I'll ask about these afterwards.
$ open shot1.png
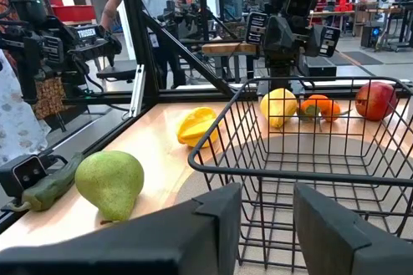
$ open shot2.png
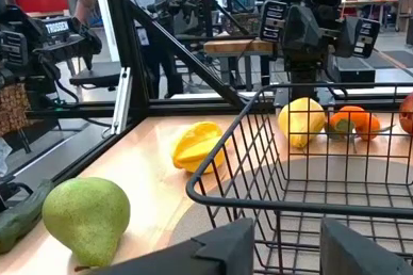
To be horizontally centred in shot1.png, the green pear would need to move right.
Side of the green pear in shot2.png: left.
